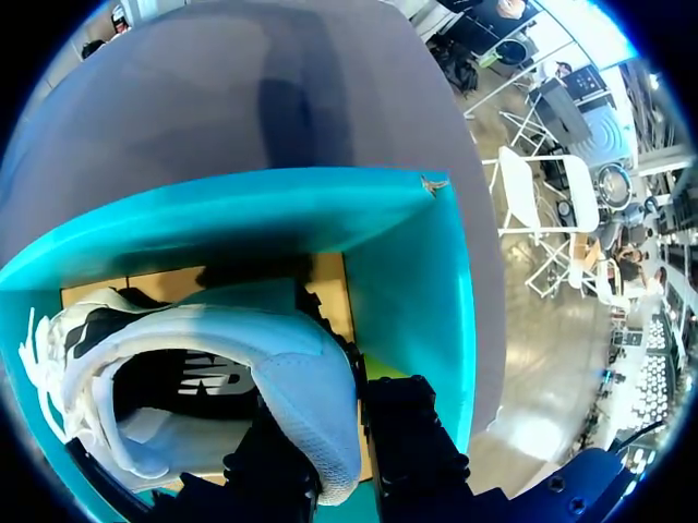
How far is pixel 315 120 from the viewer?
21.0 centimetres

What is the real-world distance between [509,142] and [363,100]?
2.24m

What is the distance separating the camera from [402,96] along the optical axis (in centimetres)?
24.7

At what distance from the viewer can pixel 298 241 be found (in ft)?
0.44

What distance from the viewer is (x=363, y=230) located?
0.12 m

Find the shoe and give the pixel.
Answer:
(251, 360)

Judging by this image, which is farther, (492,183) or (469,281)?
(492,183)

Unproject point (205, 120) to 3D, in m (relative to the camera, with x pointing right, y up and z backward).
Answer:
(-0.152, 0.157, -0.175)

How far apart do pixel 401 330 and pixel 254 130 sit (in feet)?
0.74

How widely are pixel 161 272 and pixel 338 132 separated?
0.22 metres

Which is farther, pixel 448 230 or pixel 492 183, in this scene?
pixel 492 183

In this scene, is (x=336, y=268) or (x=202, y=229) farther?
(x=336, y=268)

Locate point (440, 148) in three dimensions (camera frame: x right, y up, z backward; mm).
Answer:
(121, 155, -256)

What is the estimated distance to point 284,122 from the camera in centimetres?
20.0

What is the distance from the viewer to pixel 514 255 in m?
1.41

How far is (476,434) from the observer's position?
10.24 inches

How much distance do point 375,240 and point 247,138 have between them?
6.70 inches

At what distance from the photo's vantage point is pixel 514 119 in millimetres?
1606
